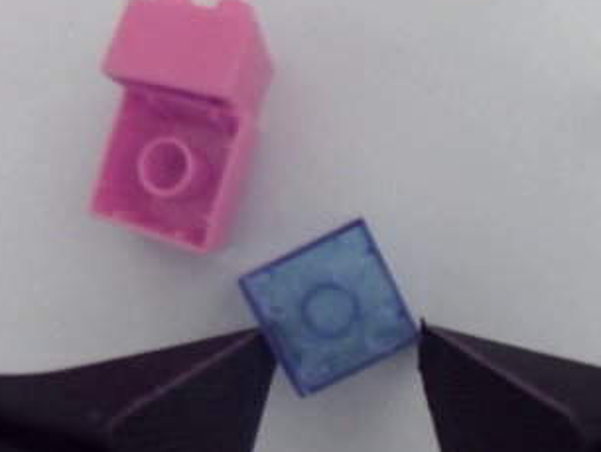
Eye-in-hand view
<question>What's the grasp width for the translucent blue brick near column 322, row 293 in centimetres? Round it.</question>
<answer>Approximately 3 cm.</answer>
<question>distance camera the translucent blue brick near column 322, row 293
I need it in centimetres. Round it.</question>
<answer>It's roughly 10 cm from the lens.</answer>
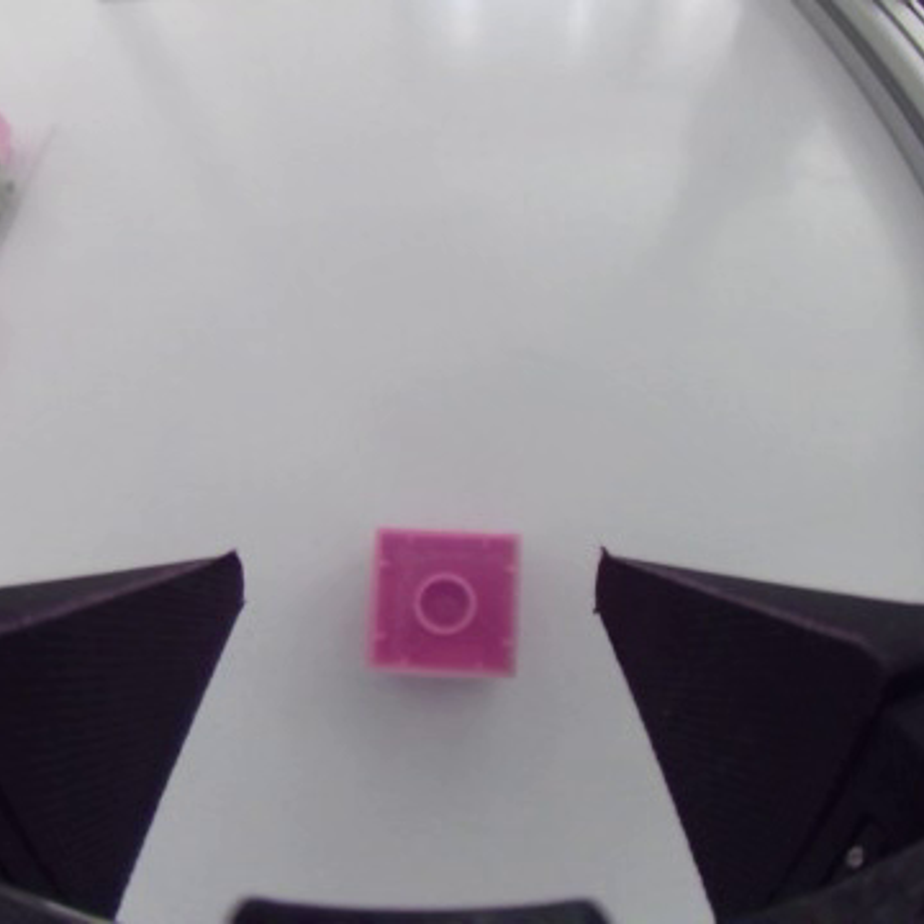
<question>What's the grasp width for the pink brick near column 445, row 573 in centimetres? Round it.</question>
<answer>Approximately 3 cm.</answer>
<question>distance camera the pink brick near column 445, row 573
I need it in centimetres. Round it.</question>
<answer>It's roughly 12 cm from the lens.</answer>
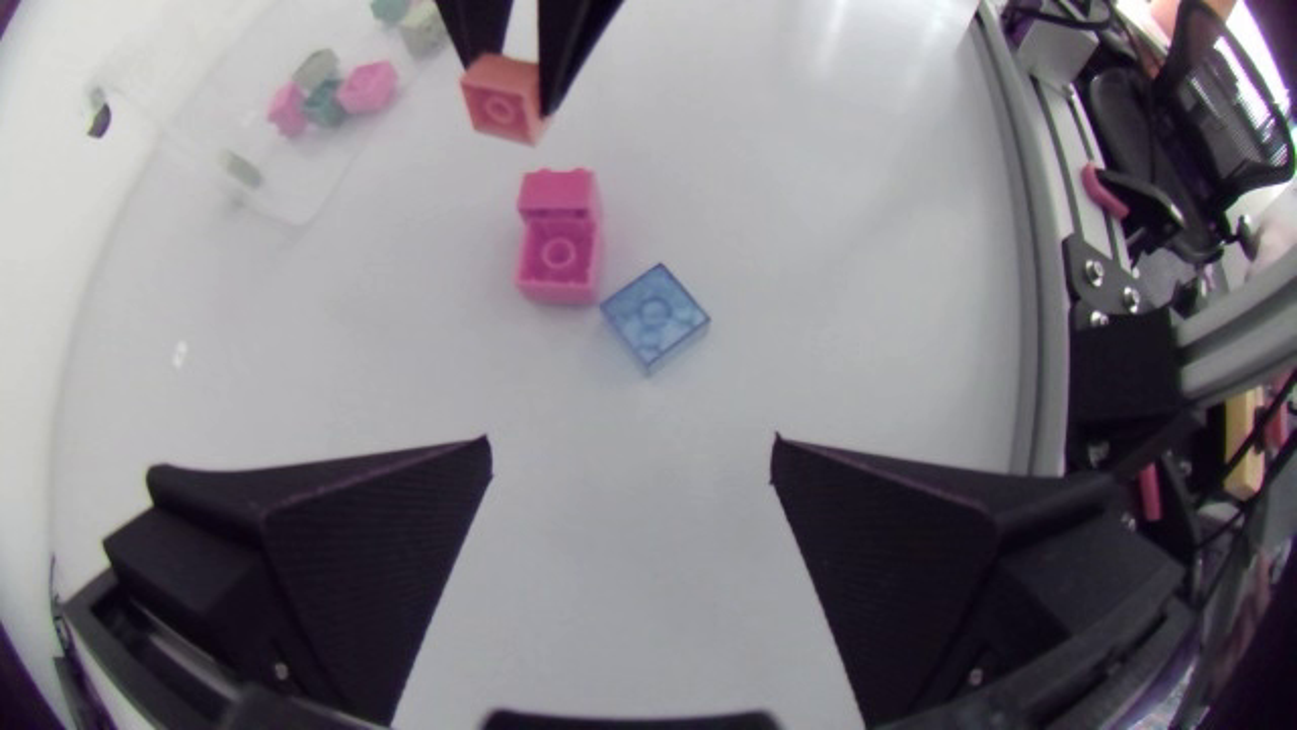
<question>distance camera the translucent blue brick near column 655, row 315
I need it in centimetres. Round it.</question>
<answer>It's roughly 18 cm from the lens.</answer>
